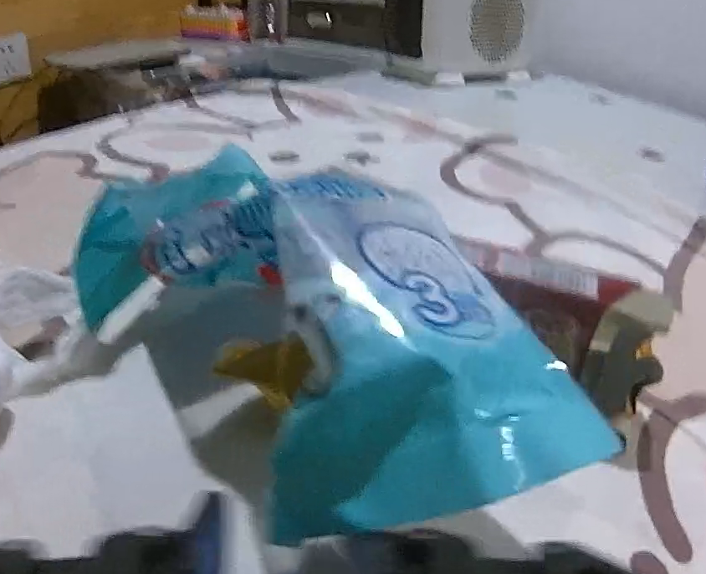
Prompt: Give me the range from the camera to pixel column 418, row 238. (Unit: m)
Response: Close to 0.15 meters.

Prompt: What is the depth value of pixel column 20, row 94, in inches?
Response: It's about 40 inches away.

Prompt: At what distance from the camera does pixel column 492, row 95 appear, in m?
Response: About 0.74 meters.

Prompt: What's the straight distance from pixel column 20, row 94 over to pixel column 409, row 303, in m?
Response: About 1.17 meters, straight-line.

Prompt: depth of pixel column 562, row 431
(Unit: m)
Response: About 0.12 meters.

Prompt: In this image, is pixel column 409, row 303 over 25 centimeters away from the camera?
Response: No.

